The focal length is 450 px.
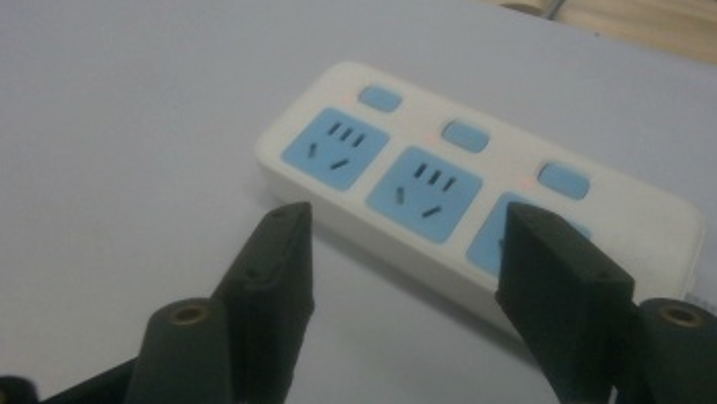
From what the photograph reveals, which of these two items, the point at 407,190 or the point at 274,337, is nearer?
the point at 274,337

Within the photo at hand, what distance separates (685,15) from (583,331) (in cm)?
32.5

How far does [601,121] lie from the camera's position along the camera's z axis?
0.22 meters

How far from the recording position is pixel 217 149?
0.745 feet

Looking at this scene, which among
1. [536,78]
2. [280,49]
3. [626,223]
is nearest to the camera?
[626,223]

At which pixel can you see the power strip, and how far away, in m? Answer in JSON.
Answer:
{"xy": [417, 176], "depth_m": 0.172}

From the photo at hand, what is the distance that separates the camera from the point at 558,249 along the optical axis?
7.9cm

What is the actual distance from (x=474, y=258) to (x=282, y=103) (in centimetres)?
14.2

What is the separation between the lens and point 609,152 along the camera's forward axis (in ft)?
0.69

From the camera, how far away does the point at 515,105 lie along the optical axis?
23.0cm

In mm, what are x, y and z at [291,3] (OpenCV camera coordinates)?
(-44, -130, 291)

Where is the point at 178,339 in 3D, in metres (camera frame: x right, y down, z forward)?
(-0.026, 0.020, 0.063)

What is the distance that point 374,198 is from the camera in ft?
0.55

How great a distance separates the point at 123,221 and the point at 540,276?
189mm

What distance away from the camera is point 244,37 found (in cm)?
27.4

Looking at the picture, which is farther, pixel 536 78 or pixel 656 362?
pixel 536 78

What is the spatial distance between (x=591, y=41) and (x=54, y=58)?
1.057 ft

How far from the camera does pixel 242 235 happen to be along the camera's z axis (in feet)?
0.65
